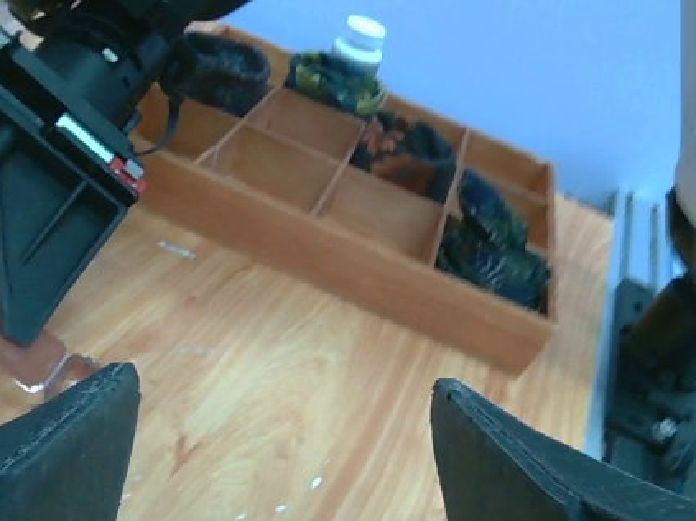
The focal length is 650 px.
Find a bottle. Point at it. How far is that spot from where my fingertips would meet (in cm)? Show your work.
Where the fingertips would meet: at (281, 385), depth ≈ 14.9 cm
Bottle: at (361, 43), depth ≈ 60.9 cm
Ahead = object depth - fingertip depth = 60.9 - 14.9 = 46.0 cm
Right of the fingertips ≈ 7.3 cm
Down from the fingertips ≈ -26.7 cm
Total distance = sqrt(ahead^2 + right^2 + down^2) = sqrt(46.0^2 + 7.3^2 + (-26.7)^2) = 53.7 cm
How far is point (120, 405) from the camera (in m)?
0.137
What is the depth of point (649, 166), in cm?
71.5
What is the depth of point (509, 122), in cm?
75.5
